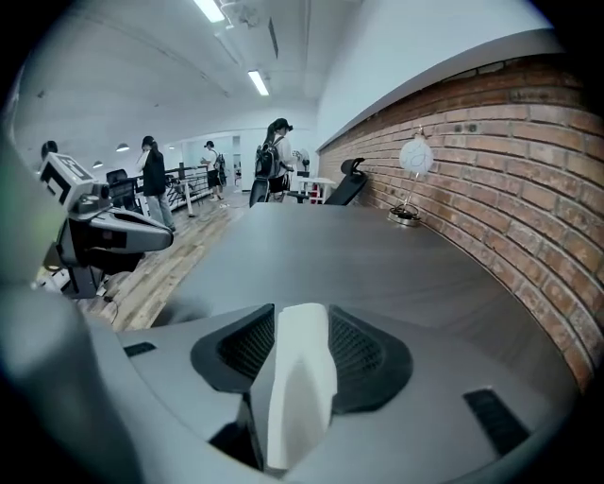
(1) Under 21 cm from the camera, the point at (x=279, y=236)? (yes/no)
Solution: No.
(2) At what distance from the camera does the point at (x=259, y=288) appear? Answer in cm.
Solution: 22.3 cm.
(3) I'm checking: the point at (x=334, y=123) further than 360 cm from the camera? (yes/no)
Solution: No.
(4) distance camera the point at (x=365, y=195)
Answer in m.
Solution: 1.207 m.
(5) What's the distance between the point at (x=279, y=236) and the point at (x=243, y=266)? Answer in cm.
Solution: 14.5 cm.
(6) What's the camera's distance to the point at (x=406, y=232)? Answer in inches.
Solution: 18.6 in.
